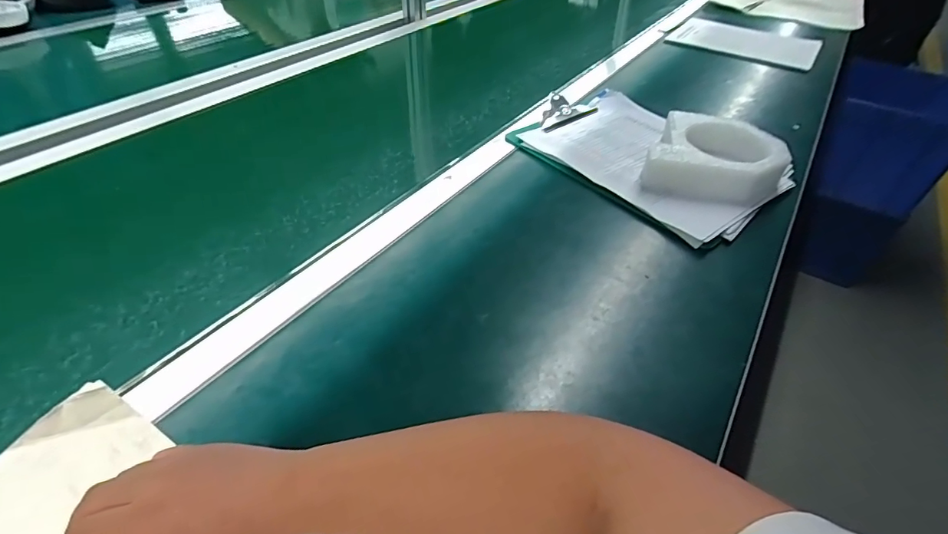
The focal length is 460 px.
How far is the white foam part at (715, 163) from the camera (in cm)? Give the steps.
Edge pixels: (649, 147), (786, 170)
Physical span: about 17.5 cm
Apparent span = sqrt((786 - 649)^2 + (170 - 147)^2) = 139 px
Distance from the camera = focal length * physical span / apparent span = 460 * 17.5 / 139 = 57.9 cm
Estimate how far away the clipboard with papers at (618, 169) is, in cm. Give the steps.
Edge pixels: (516, 133), (742, 227)
Physical span: about 33.2 cm
Apparent span = sqrt((742 - 516)^2 + (227 - 133)^2) = 245 px
Distance from the camera = focal length * physical span / apparent span = 460 * 33.2 / 245 = 62.3 cm
